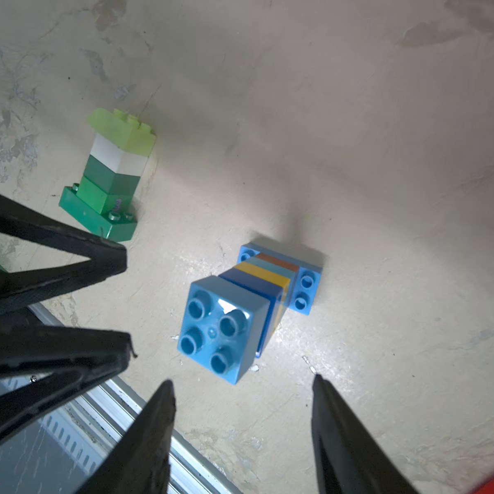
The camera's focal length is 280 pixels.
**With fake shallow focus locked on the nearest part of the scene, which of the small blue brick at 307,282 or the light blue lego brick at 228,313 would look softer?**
The small blue brick

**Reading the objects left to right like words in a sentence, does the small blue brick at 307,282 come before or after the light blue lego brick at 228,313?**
After

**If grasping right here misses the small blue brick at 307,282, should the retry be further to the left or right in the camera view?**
Right

